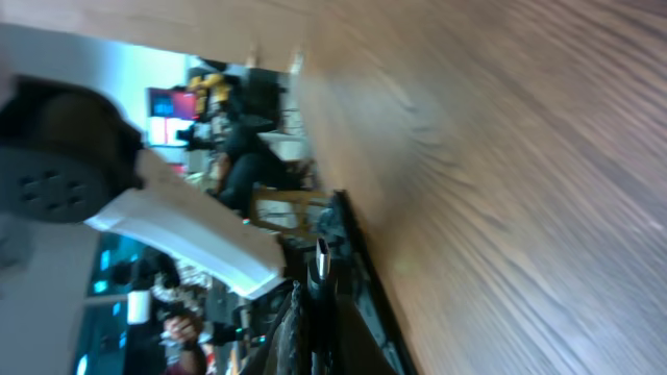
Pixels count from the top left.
[request] Could you check which is nearer to the camera, the point at (583,297) or the point at (142,226)?
[reply] the point at (583,297)
[request] What's the range from the camera to the point at (136,193)? Measure in mm.
[reply] 253 mm
[request] The point at (521,24) is how far from the camera? Measure in mm.
[reply] 274 mm
[request] what depth is the point at (230,18) at
Measure in mm.
[reply] 694 mm
[request] Report the depth value at the point at (242,264). Measure in mm.
[reply] 348 mm
